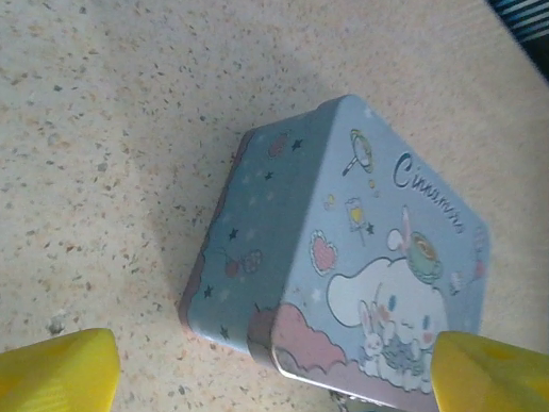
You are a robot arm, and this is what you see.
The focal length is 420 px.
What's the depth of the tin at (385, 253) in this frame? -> Approximately 20.6 cm
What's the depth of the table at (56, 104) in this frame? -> Approximately 17.9 cm
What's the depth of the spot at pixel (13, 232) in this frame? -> Approximately 16.6 cm
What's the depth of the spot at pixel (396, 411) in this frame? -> Approximately 33.2 cm
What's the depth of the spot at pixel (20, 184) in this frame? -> Approximately 16.9 cm
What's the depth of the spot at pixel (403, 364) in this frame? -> Approximately 21.2 cm
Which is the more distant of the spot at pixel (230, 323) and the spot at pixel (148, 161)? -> The spot at pixel (148, 161)
